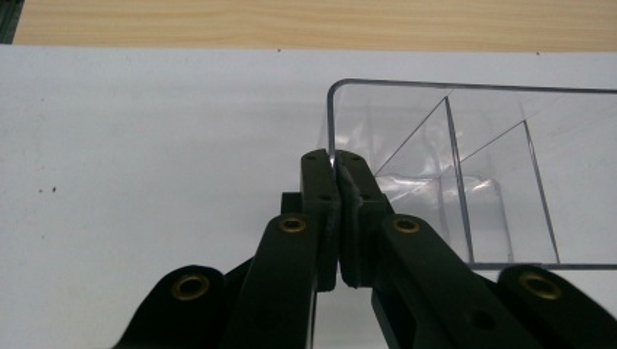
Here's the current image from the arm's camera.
Operator: How far apart, point to point, are the point at <268, 79> and the point at <73, 297>? Give it in inches. Round it. Say it as you would aloud.
Robot: Seven inches.
Operator: Between the point at <310, 218> and the point at <128, 23>, which is nearer the lens?
Robot: The point at <310, 218>.
Operator: Tell me if the point at <268, 79> is farther away than the point at <202, 243>. Return a boolean.
Robot: True
Operator: What's the depth of the point at <499, 201> in this frame? Give it in inches. Round it. Say it as you would aloud.
Robot: Eight inches.
